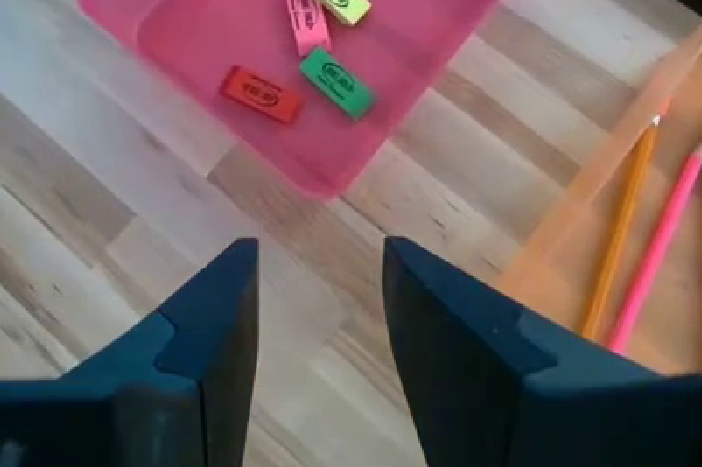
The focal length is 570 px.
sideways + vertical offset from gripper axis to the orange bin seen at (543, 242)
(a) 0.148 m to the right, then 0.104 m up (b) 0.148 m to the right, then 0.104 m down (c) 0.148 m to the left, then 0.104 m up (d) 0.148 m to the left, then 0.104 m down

b

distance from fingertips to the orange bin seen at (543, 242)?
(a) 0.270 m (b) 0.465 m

a

